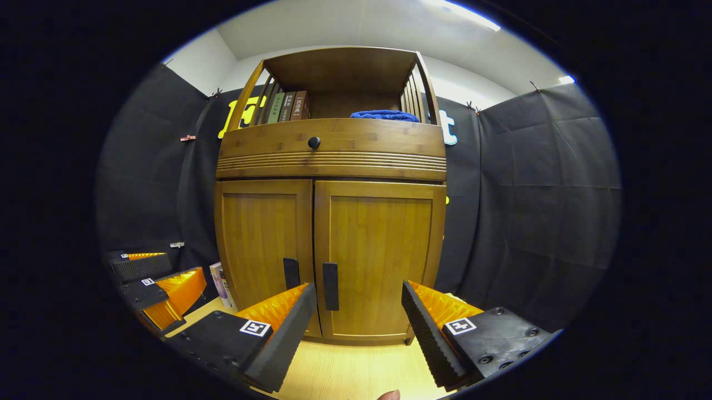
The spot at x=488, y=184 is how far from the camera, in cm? 92.5 cm
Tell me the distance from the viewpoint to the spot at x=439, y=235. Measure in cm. 35.7 cm
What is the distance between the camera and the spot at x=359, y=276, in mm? 368 mm
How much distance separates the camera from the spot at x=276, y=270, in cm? 37.0 cm
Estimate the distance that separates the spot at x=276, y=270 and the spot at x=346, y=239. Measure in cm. 19.7 cm
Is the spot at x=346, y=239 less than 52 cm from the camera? Yep
